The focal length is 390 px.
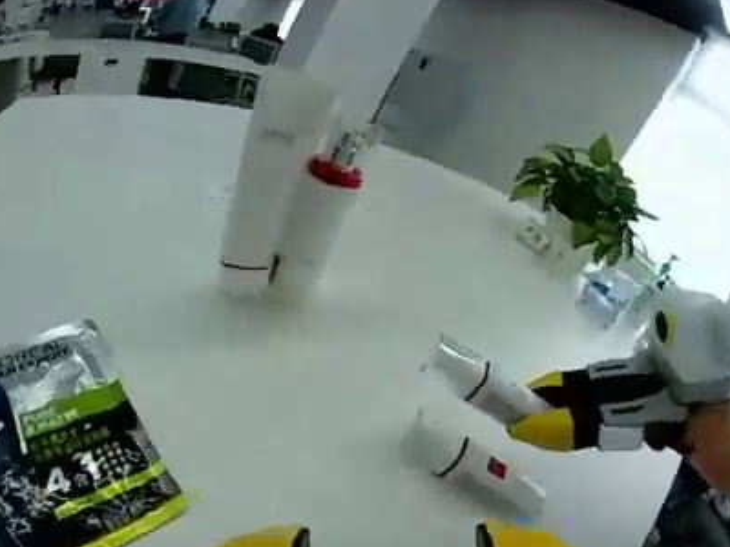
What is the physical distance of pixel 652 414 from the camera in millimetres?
187

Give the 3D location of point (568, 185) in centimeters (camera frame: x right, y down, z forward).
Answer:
(51.5, -25.2, 88.5)

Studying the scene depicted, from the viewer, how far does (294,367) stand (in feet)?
0.910

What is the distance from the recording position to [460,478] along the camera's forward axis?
24.9cm

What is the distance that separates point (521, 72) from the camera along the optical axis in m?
2.557

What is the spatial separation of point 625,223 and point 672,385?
842 millimetres

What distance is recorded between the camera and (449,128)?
3.056 m

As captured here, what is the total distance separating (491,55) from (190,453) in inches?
134.36

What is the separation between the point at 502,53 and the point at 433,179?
2.402 m

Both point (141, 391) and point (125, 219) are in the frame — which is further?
point (125, 219)

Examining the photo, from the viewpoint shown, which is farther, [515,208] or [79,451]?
[515,208]

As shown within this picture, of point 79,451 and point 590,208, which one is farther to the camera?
point 590,208

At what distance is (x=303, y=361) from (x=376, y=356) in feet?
0.231

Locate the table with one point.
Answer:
[61,201]

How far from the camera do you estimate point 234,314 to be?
296 millimetres

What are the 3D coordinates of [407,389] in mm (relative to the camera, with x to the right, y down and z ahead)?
(36, 96, 308)

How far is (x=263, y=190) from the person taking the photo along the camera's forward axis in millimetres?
269

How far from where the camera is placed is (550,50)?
7.756ft
